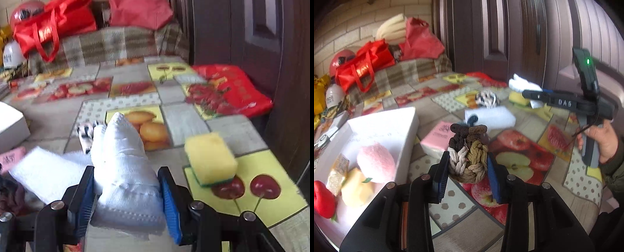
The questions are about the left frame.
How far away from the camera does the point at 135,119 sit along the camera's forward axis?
30.2 cm

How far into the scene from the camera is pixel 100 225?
0.087 meters

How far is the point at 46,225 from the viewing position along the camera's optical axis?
0.182 feet

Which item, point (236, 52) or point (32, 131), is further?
point (236, 52)

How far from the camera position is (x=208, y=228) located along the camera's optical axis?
6.5 centimetres

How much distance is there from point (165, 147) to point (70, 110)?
8.68 inches

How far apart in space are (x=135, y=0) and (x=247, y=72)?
0.518 m

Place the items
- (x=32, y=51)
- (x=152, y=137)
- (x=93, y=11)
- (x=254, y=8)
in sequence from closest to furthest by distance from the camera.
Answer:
(x=152, y=137) < (x=254, y=8) < (x=32, y=51) < (x=93, y=11)

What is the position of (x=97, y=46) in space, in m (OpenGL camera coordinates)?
(-0.234, 0.336, -0.687)

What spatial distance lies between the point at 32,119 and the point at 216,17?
29.84 inches

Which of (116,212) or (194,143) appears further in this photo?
(194,143)

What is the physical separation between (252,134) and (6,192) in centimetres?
31.9

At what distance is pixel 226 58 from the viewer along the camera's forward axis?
2.421 ft

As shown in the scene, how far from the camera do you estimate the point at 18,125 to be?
0.241m

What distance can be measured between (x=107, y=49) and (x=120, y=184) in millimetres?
719

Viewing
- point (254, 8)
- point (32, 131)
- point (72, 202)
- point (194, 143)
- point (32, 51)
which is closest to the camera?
point (72, 202)

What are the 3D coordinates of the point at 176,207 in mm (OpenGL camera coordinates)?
(11, -38, -79)

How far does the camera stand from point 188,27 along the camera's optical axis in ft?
2.341

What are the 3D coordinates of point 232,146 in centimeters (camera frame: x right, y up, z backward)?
(10.7, -2.7, -23.1)

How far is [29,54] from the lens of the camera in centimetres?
65.6

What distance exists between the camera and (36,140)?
259 millimetres

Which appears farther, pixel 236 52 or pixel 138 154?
pixel 236 52

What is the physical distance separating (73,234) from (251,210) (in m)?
0.164
